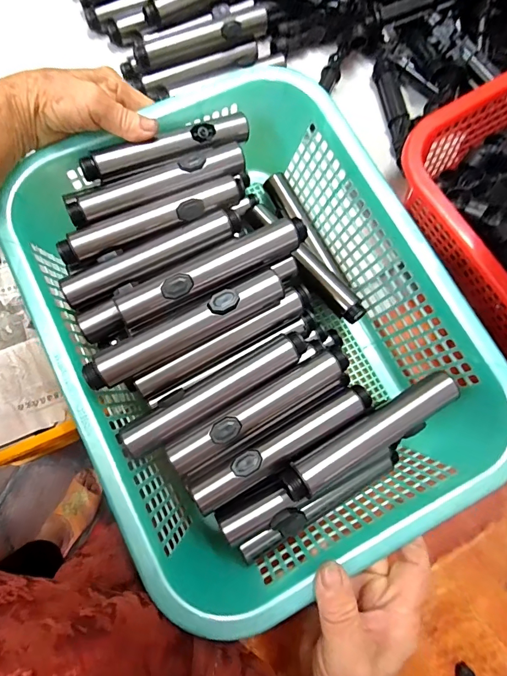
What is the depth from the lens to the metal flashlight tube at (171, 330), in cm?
27.0
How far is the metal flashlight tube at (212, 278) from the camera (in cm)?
27.9
